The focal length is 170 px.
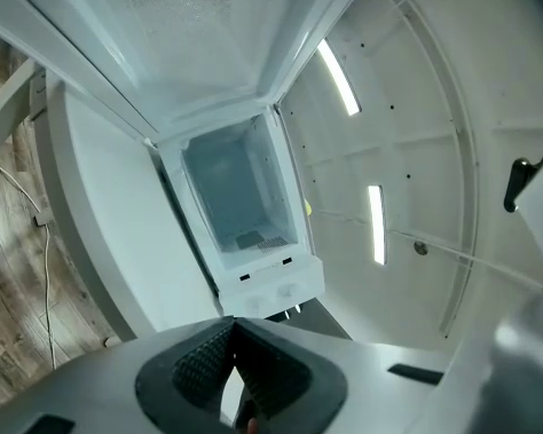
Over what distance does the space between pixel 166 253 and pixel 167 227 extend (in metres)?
0.060

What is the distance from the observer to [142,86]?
122mm

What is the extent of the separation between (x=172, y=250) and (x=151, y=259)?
75 millimetres

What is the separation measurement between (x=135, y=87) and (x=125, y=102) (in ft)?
0.071

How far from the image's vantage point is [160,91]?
145mm

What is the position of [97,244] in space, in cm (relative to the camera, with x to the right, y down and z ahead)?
(-12.4, 1.8, 8.6)

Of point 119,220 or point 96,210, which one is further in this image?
point 119,220

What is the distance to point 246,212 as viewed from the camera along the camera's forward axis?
0.599 metres

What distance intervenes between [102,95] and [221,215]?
494 mm

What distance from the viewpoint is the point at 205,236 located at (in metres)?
0.317

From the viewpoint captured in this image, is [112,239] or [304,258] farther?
[304,258]

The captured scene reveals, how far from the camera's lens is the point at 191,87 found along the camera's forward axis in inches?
6.69

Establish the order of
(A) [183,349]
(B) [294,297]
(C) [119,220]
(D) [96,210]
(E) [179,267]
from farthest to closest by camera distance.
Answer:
(B) [294,297] → (E) [179,267] → (C) [119,220] → (D) [96,210] → (A) [183,349]

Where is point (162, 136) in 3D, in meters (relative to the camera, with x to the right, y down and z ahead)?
(-0.170, -0.135, 0.231)

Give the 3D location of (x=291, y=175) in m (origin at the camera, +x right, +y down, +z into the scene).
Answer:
(0.041, -0.083, 0.351)

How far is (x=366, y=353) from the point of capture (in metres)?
0.059

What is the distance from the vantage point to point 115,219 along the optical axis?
109 mm

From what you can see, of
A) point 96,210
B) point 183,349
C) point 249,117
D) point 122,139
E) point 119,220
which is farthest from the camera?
point 249,117

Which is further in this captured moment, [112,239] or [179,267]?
[179,267]

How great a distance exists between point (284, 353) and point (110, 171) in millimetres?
201

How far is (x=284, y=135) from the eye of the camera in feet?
1.083

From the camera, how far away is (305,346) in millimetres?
66

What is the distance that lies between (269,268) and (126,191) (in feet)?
1.036
